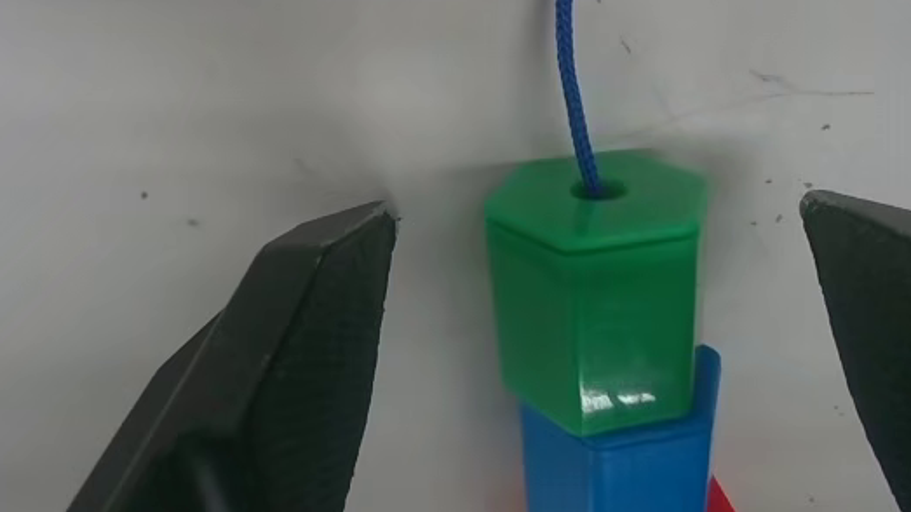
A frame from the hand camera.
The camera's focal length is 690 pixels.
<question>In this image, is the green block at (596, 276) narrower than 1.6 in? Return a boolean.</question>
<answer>True</answer>
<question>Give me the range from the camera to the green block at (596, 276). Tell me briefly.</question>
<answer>It's 3.4 in away.</answer>
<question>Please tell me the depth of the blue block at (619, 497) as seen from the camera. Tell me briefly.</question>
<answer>About 3.9 in.</answer>
